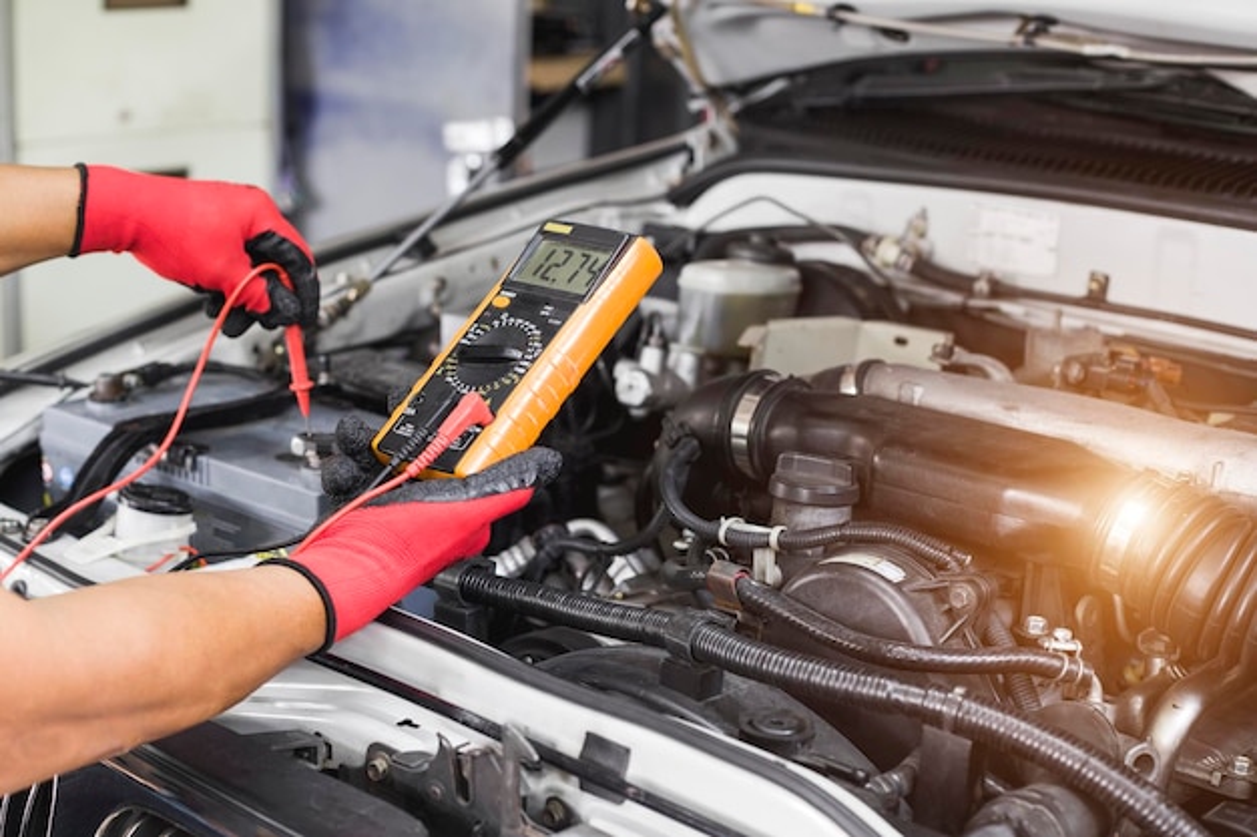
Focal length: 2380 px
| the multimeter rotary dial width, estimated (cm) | 5 |
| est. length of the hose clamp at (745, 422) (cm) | 6 |
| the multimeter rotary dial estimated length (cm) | 7 |
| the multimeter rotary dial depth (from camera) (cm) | 157 |
